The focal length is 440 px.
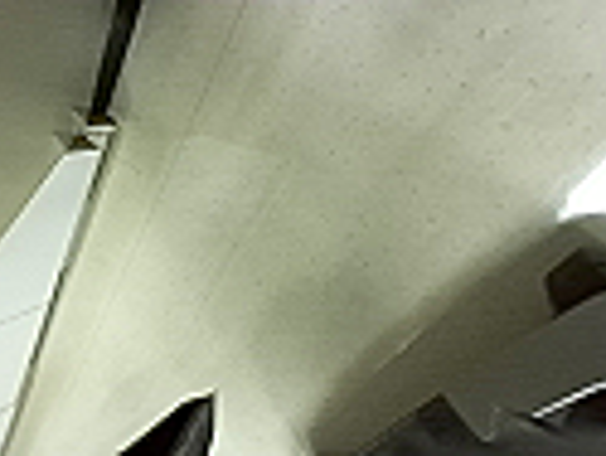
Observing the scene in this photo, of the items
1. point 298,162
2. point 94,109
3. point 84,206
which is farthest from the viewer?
point 84,206

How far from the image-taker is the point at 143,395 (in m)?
1.105

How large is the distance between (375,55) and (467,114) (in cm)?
15.3

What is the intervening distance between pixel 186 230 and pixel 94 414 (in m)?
0.751

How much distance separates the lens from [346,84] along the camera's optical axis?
658mm

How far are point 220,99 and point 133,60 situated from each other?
20.8 centimetres

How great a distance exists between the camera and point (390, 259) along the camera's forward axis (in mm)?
696

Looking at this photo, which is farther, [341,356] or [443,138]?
[341,356]

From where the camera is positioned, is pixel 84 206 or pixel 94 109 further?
pixel 84 206

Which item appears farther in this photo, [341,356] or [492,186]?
[341,356]

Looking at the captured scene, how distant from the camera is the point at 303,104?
0.697 m

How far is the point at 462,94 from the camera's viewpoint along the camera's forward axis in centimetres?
59.1

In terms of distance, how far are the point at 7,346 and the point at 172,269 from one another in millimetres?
533

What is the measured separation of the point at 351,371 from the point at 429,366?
0.141m

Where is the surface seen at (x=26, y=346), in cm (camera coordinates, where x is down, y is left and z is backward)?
(32.0, 74.3, -114.8)

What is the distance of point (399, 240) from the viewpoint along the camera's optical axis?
68.2cm

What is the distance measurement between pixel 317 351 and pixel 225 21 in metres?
0.594

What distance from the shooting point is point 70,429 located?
1.337m

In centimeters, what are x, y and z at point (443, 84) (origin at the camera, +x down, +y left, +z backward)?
(-19.3, -18.9, -59.9)

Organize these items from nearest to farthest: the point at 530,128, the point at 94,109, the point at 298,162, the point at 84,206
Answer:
the point at 530,128
the point at 298,162
the point at 94,109
the point at 84,206

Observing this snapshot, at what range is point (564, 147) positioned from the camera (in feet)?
1.817

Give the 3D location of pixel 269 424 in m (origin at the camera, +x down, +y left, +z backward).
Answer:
(0.413, 0.072, -0.917)

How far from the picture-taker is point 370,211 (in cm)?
69.3
